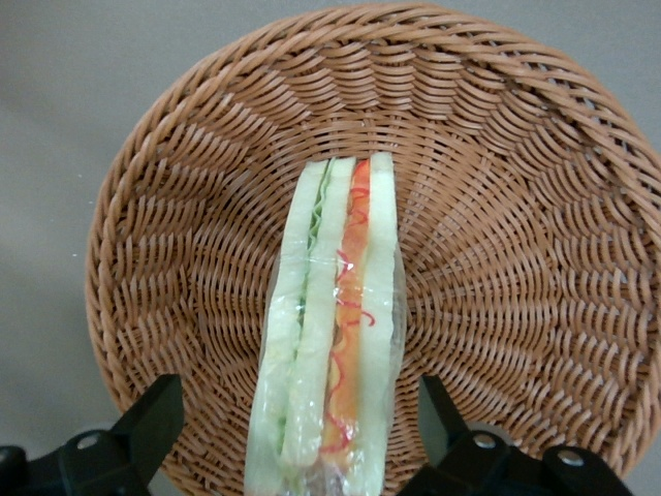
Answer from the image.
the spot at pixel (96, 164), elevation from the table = 0.0 cm
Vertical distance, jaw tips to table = 9.3 cm
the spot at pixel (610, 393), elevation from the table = 4.9 cm
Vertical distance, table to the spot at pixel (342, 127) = 1.5 cm
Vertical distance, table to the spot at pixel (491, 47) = 5.7 cm
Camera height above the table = 23.8 cm
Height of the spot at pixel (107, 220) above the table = 5.5 cm
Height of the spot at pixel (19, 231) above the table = 0.0 cm
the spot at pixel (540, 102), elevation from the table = 5.3 cm
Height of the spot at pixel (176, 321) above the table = 1.9 cm
